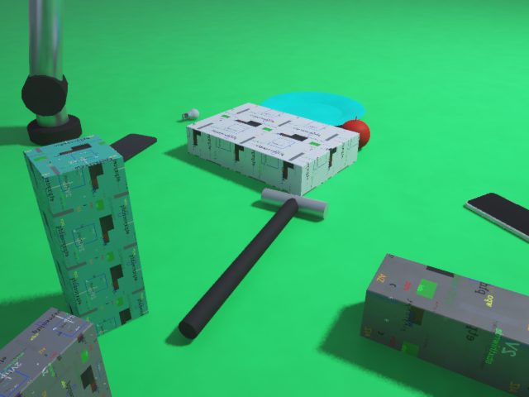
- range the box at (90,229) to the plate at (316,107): 83.6 centimetres
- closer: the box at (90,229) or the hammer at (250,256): the box
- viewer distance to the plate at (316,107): 119.8 centimetres
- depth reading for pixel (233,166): 88.5 centimetres
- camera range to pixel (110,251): 49.3 centimetres
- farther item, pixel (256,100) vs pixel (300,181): pixel (256,100)
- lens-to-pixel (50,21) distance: 90.1 centimetres
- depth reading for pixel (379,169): 89.9 centimetres
